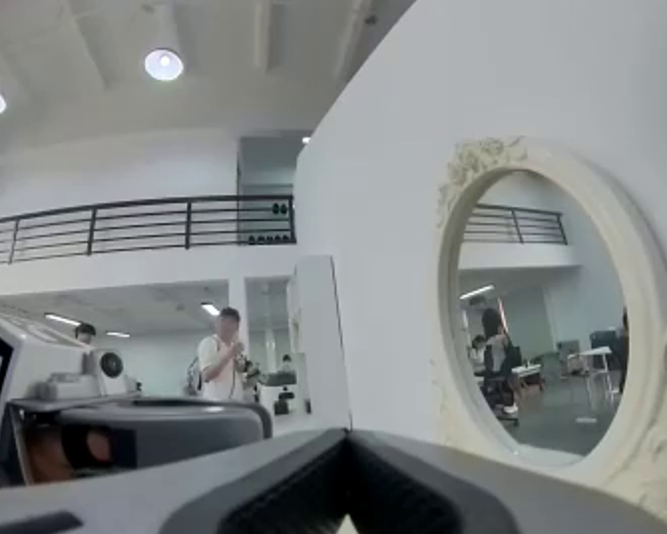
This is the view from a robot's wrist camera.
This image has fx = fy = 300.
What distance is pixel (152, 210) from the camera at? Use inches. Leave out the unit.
156.6

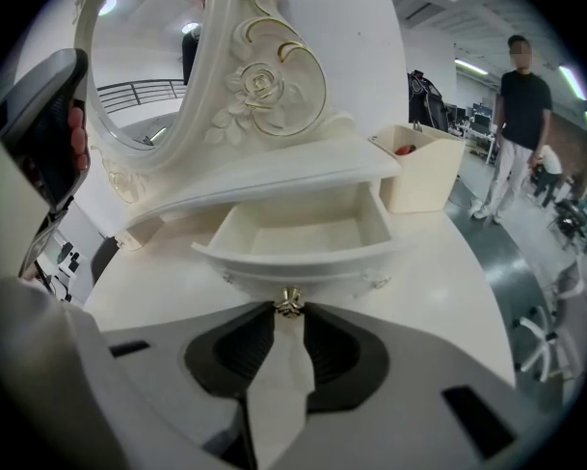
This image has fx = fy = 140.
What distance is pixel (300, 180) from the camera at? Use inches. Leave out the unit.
4.5

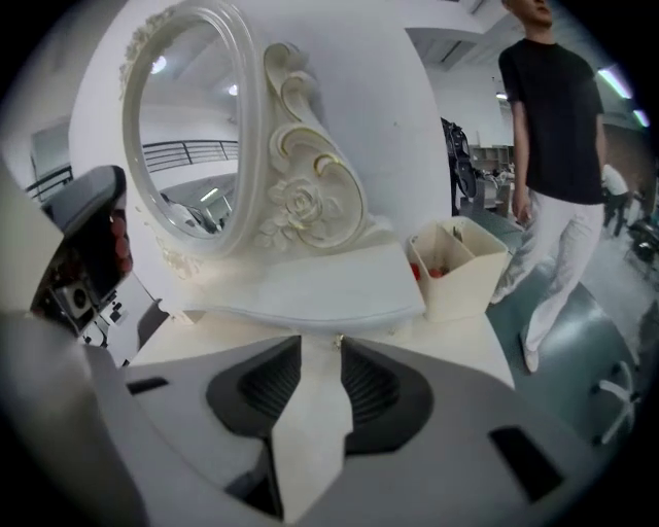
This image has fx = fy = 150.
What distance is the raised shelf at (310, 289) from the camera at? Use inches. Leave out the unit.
8.0

